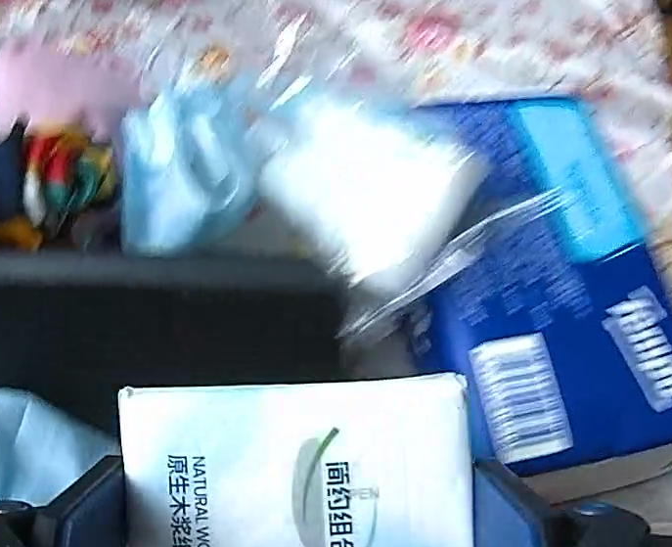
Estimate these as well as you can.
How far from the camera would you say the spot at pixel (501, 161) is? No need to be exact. about 26 centimetres
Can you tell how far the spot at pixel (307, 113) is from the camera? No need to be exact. about 26 centimetres
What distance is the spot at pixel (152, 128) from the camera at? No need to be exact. about 26 centimetres
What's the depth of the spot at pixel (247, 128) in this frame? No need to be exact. about 27 centimetres
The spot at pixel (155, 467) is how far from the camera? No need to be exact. about 13 centimetres
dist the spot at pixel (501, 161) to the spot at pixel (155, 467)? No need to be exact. about 18 centimetres
